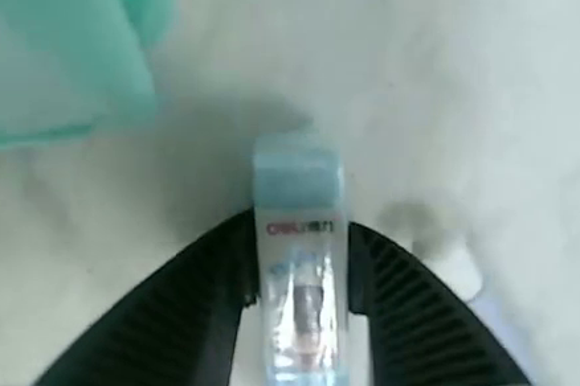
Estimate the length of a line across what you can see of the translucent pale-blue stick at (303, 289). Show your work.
True size ≈ 1.9 cm
Edge pixels: (259, 291), (348, 287)
Size in pixels = √((348 − 259)² + (291 − 287)²) = 89 px
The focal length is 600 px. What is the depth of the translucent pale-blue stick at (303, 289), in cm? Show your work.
Depth = focal length × true size ÷ size in pixels = 600 × 1.9 ÷ 89 = 12.8 cm
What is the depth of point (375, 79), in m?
0.148
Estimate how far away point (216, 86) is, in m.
0.144
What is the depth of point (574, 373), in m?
0.173
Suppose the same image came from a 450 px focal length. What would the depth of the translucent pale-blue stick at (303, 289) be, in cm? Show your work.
Depth = focal length × true size ÷ size in pixels = 450 × 1.9 ÷ 89 = 9.6 cm
